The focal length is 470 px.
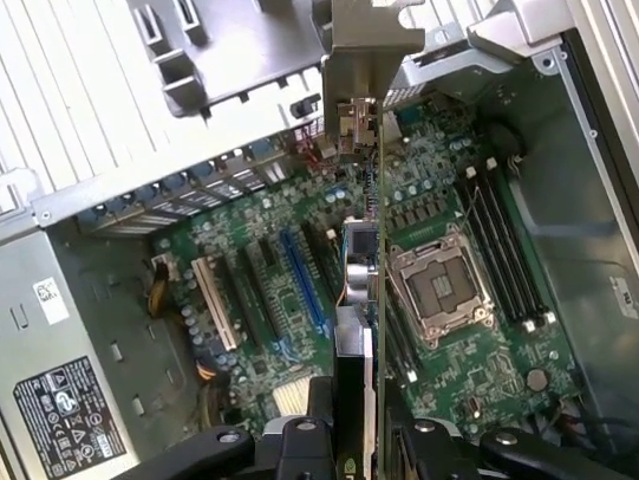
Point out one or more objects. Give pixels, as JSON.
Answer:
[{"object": "gpu", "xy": [365, 267]}]

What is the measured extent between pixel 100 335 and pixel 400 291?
24.8 cm

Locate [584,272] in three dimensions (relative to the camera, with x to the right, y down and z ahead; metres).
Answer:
(0.206, 0.025, 0.359)

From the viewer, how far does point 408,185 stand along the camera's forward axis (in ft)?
1.389

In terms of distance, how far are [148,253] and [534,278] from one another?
350 millimetres

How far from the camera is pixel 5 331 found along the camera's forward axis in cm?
27.8

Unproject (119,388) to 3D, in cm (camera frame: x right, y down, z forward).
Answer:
(-12.5, 9.3, 29.0)

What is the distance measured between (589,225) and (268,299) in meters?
0.263

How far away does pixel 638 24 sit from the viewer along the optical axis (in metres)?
0.444

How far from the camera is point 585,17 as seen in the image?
444mm

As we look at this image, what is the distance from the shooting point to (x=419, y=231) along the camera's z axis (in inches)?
16.68

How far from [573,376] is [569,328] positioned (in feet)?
0.161

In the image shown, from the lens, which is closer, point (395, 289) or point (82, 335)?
point (82, 335)

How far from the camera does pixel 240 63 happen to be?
1.436 feet

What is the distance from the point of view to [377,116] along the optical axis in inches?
6.06

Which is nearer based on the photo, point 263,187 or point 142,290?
point 142,290

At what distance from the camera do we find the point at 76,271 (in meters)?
0.294

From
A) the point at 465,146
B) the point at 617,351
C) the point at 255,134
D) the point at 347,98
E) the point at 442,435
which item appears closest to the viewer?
the point at 442,435
